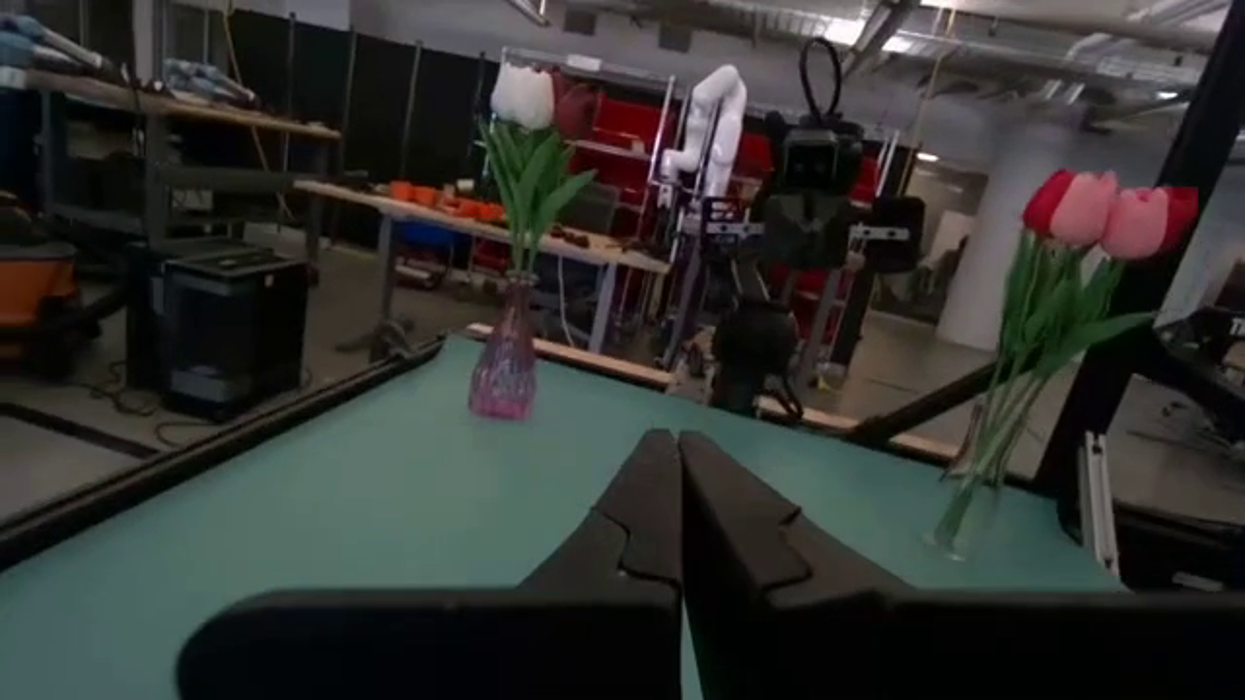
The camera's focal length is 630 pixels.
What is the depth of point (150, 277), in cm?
221.1
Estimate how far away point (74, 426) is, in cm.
201.7
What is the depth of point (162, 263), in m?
2.162
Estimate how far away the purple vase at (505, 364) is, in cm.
63.4
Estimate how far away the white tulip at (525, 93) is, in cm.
51.5
